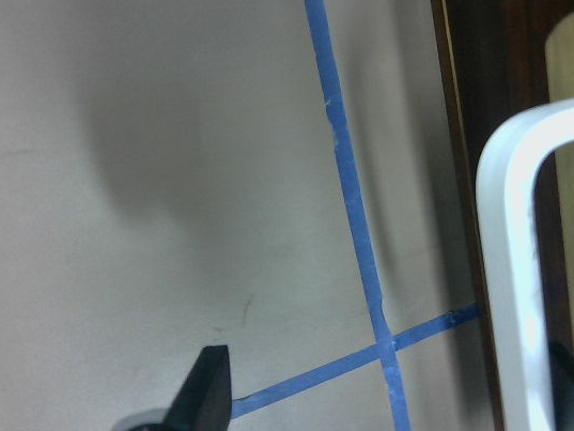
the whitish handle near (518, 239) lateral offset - right by 38 mm
